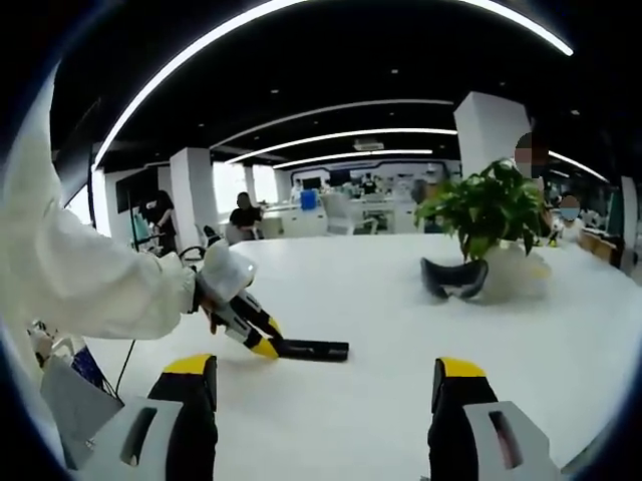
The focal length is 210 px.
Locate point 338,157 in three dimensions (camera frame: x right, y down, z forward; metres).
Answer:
(0.360, -2.361, 4.519)

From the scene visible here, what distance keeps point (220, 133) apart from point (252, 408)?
4.290 m

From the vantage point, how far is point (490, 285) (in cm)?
37.4

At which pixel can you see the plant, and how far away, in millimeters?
(484, 209), 344 millimeters

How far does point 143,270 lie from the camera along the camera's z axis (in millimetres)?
198

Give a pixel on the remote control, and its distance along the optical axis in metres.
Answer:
(313,350), 0.314 metres

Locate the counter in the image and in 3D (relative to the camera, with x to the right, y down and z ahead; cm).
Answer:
[361, 301], at (8.9, 9.8, 47.8)

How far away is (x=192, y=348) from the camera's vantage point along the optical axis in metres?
0.341

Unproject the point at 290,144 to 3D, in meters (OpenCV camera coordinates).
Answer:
(-0.752, -2.638, 4.327)

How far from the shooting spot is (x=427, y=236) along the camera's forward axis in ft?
3.137

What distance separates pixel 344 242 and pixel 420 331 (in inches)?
28.82

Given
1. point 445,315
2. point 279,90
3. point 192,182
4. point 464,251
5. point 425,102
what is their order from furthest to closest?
point 192,182
point 425,102
point 279,90
point 464,251
point 445,315

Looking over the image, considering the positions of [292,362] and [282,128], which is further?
[282,128]

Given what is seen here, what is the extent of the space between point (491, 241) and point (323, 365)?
0.418 meters

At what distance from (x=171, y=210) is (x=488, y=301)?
277.3 centimetres

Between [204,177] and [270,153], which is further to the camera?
[270,153]

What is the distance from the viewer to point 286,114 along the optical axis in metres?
2.938

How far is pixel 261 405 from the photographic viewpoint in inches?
8.90

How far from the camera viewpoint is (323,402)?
9.04 inches

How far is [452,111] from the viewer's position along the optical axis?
2546 millimetres

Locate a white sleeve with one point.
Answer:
(90, 281)
